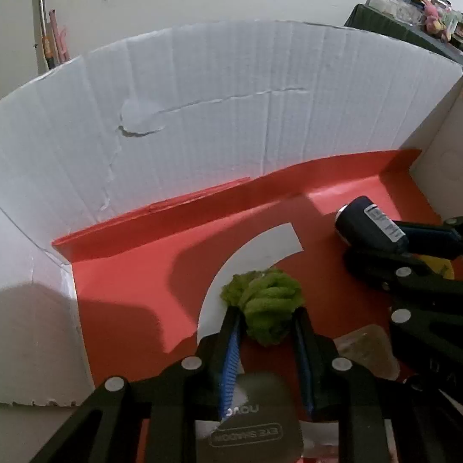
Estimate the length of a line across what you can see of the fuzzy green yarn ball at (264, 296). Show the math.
Real span ≈ 3.1 cm
Edges: (245, 325), (283, 271)
Span in pixels = √((283 - 245)² + (325 - 271)²) = 66 px
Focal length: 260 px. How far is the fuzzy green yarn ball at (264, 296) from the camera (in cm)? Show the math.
Depth = focal length · real span / span in pixels = 260 · 3.1 / 66 = 12.2 cm
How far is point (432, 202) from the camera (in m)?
0.18
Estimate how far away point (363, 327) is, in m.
0.13
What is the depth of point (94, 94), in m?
0.06
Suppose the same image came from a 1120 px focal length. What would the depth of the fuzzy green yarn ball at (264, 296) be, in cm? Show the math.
Depth = focal length · real span / span in pixels = 1120 · 3.1 / 66 = 52.6 cm
